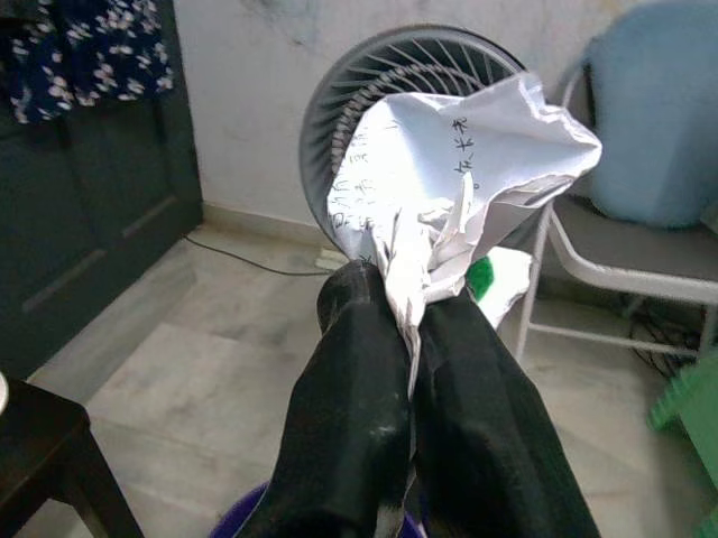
Q1. depth from camera for the spot at x=252, y=417
A1. It's about 96.0 cm away.

Q2. please estimate depth for the spot at x=386, y=194
A2. Roughly 10.3 cm.

Q3. Estimate the distance between the camera and the spot at x=40, y=93.
A3. I'd estimate 84.3 cm.

Q4. Compare the depth of the spot at x=156, y=410 and the spot at x=425, y=296. Which is farther?
A4. The spot at x=156, y=410 lies farther out.

Q5. What's the depth of the spot at x=364, y=266 in this frame?
A5. 8.3 cm, roughly.

Q6. What's the distance from my viewpoint to the spot at x=533, y=121?
A6. That's 8.3 cm.

